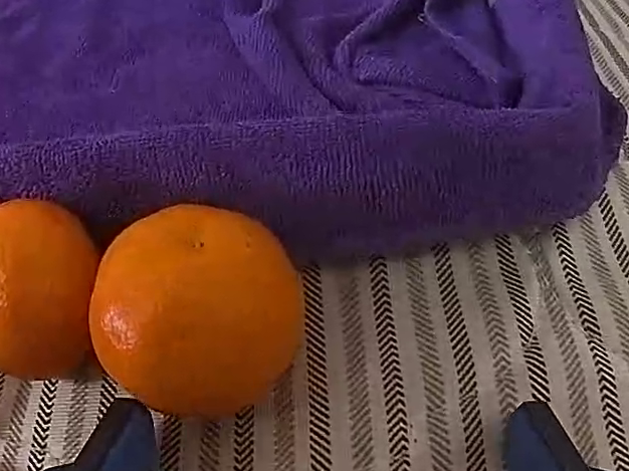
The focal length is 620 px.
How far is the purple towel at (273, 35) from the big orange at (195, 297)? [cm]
11.3
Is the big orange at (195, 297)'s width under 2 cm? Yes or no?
no
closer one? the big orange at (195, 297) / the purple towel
big orange
